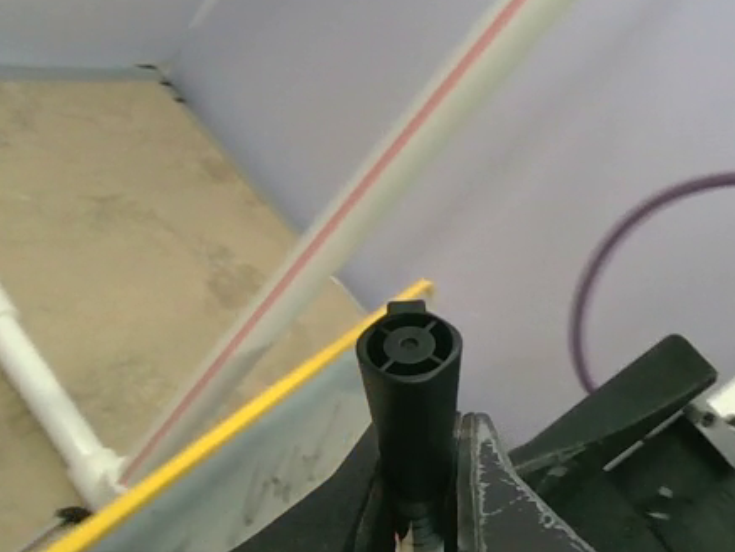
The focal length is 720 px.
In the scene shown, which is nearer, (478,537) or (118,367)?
(478,537)

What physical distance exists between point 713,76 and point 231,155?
61.4cm

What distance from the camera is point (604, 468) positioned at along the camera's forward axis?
0.759 ft

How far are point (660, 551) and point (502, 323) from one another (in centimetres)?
65.9

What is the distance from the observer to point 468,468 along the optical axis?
110 mm

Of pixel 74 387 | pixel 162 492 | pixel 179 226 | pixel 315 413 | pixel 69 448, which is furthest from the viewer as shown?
pixel 179 226

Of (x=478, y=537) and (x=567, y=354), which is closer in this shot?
(x=478, y=537)

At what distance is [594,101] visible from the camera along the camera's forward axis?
75.6cm

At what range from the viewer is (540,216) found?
32.08 inches

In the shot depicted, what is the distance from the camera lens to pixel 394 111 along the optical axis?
0.877 m

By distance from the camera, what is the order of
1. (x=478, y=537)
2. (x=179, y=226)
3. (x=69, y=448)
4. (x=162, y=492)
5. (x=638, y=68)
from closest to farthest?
(x=478, y=537)
(x=162, y=492)
(x=69, y=448)
(x=638, y=68)
(x=179, y=226)

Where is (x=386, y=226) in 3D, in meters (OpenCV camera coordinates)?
(0.027, -0.062, 0.919)

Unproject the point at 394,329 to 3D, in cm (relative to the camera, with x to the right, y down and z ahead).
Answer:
(0.4, 0.7, 10.1)

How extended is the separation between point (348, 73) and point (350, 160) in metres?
0.105

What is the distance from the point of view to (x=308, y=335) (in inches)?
31.86

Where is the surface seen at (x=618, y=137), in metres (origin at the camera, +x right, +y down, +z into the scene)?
(0.270, -0.149, 0.751)

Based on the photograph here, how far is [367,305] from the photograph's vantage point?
959mm

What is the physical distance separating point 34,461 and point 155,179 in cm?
37.2

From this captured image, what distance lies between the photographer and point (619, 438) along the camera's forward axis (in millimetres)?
220

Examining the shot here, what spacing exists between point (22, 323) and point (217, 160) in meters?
0.377

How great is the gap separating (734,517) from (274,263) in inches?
27.06

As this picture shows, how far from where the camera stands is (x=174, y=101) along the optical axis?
3.106ft

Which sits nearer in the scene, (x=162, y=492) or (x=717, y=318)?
(x=162, y=492)
